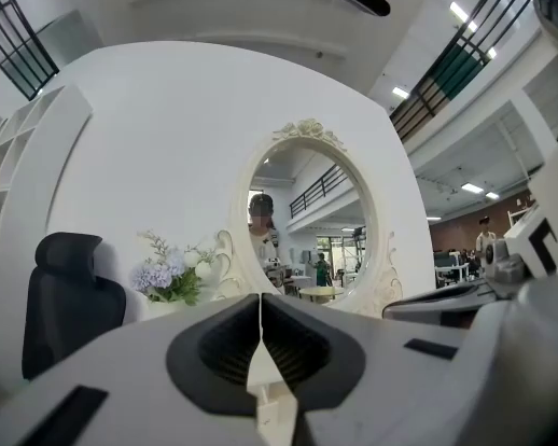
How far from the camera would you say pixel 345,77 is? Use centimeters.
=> Pixel 345,77 appears at a camera distance of 312.0 centimetres.
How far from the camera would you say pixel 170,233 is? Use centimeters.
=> Pixel 170,233 appears at a camera distance of 40.9 centimetres.
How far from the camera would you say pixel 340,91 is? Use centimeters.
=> Pixel 340,91 appears at a camera distance of 80.5 centimetres.
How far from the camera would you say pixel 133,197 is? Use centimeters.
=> Pixel 133,197 appears at a camera distance of 41.9 centimetres.
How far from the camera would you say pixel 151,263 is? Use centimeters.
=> Pixel 151,263 appears at a camera distance of 26.0 centimetres.
